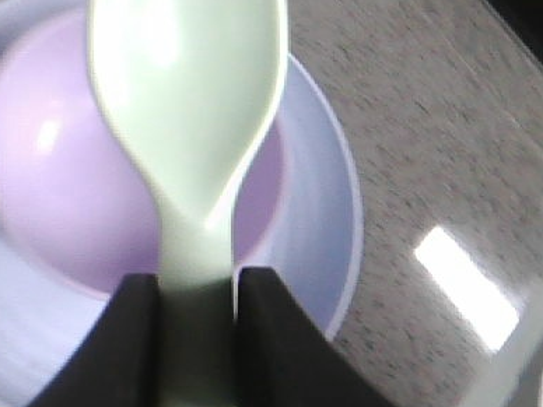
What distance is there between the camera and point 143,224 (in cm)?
31.8

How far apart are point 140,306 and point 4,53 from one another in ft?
0.76

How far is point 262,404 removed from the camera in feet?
0.31

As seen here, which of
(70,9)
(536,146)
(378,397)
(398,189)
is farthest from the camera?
(536,146)

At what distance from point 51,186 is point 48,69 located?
5.3 centimetres

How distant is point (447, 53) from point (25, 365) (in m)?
0.32

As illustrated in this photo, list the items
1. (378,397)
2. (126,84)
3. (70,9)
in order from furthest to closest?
(70,9) → (126,84) → (378,397)

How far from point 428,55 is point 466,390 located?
0.651 feet

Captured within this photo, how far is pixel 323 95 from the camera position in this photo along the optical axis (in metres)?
0.40

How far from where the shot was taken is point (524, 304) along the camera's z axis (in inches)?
16.95

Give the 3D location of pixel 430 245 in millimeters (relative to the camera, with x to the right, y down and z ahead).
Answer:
(88, 23, 406)

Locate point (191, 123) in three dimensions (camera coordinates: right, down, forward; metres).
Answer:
(-0.014, -0.014, 0.120)

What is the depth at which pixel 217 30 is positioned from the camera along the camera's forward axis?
0.12 meters

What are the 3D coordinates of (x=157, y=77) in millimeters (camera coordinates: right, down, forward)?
(-20, -23, 121)

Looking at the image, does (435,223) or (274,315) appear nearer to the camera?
(274,315)

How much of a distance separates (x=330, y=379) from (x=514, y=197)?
0.38m

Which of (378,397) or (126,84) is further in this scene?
(126,84)

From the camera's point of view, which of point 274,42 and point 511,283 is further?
point 511,283

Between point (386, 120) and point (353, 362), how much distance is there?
0.460 feet

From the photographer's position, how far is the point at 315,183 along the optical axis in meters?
0.37

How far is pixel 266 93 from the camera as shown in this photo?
124 mm

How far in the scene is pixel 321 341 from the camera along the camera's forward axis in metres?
0.10

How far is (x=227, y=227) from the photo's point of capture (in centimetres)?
11.8
